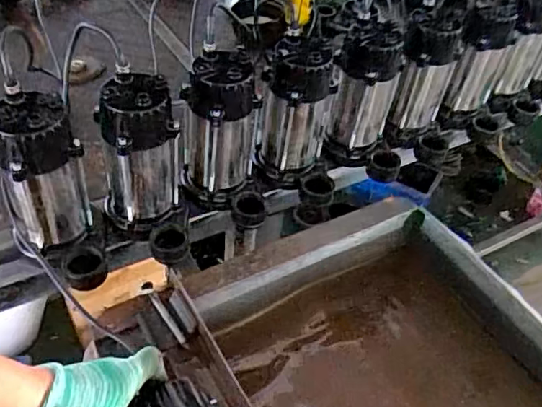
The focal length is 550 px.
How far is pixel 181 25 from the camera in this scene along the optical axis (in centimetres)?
129.2

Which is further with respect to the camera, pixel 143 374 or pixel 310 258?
pixel 310 258

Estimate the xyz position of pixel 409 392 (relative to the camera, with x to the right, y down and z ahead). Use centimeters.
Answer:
(21.4, 29.0, 86.1)

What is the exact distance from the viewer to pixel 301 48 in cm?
78.2

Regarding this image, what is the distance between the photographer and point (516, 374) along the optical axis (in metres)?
0.807

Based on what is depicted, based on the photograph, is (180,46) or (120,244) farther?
(180,46)

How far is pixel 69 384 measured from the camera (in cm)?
47.6

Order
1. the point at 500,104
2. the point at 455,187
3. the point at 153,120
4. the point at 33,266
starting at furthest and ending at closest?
the point at 455,187 → the point at 500,104 → the point at 33,266 → the point at 153,120

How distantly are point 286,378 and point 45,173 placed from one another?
20.37 inches

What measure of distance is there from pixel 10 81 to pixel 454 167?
1.667m

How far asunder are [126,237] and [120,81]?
0.229 metres

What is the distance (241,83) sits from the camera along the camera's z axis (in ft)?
2.378

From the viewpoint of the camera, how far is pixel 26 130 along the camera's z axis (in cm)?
60.9

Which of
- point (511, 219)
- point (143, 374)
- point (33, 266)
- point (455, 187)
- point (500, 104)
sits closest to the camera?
point (143, 374)

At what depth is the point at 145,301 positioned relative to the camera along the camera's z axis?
0.726 meters

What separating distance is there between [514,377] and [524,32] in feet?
2.051

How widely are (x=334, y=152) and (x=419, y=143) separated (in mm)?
171

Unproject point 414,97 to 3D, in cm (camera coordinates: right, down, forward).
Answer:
(25.5, -18.9, 97.9)

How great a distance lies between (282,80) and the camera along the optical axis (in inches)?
31.47

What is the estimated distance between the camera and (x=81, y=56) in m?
1.148

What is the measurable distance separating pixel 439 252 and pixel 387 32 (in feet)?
1.171

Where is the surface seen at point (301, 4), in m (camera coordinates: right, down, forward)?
(0.073, -0.474, 1.294)

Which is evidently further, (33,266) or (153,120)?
(33,266)
